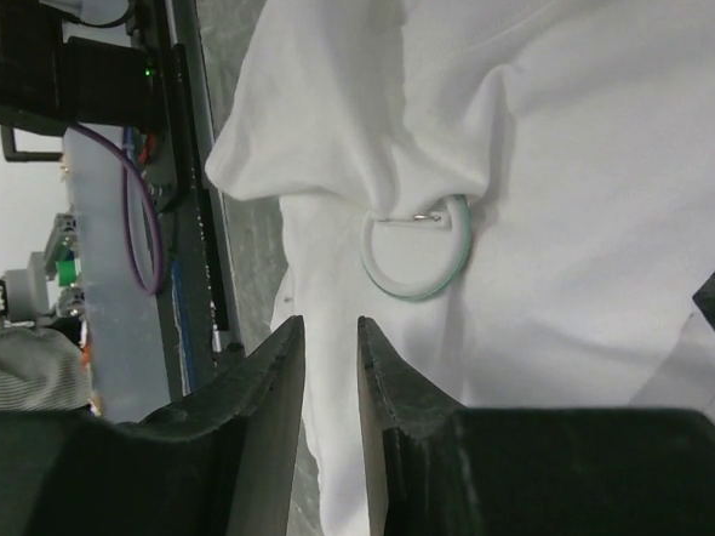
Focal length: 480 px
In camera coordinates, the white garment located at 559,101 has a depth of 5.2 inches.
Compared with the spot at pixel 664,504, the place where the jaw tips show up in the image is higher.
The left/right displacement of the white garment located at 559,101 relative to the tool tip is 2.5 inches right.
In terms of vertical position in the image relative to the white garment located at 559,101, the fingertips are further down.
